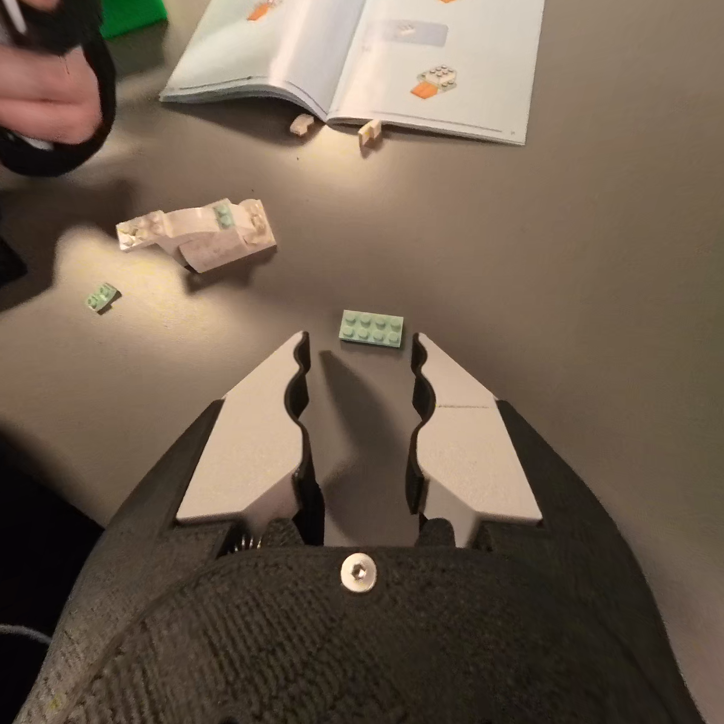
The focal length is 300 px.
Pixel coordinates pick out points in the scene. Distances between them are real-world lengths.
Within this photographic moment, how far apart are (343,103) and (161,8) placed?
170 millimetres

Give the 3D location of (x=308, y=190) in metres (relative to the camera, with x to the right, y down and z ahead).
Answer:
(-0.033, -0.106, 0.188)

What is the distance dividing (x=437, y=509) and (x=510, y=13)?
32.0 centimetres

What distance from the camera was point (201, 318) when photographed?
170 millimetres

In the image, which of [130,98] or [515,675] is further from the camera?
[130,98]

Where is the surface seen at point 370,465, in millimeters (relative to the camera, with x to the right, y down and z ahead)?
(4, 49, 145)

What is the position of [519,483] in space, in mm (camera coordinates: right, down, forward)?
(35, 27, 68)

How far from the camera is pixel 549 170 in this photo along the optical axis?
0.591 feet

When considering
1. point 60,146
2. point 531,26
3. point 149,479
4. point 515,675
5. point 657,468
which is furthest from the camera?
point 531,26

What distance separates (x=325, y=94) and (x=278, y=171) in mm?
64

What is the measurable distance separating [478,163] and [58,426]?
278mm

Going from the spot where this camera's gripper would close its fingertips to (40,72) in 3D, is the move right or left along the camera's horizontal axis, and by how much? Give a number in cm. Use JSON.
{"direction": "left", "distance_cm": 14.5}

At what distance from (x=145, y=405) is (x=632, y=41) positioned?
1.236 ft

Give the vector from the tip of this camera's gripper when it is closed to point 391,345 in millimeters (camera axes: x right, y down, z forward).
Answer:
(16, 5, 4)

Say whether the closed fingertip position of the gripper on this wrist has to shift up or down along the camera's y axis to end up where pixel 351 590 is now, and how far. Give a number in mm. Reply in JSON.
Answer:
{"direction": "down", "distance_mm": 50}

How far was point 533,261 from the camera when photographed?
0.545ft

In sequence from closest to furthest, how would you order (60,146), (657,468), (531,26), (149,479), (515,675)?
(515,675), (149,479), (657,468), (60,146), (531,26)

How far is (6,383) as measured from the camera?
0.167 meters

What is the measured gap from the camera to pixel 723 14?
7.94 inches

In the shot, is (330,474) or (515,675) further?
(330,474)

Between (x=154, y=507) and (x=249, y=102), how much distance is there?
0.257 meters

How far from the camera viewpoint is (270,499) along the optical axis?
6.6 cm

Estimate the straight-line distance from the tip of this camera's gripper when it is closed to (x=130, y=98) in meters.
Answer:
0.248

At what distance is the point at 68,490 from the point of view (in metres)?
0.150

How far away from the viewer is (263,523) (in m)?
0.065

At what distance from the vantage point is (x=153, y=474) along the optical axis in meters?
0.071

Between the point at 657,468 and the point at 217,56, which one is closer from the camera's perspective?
the point at 657,468
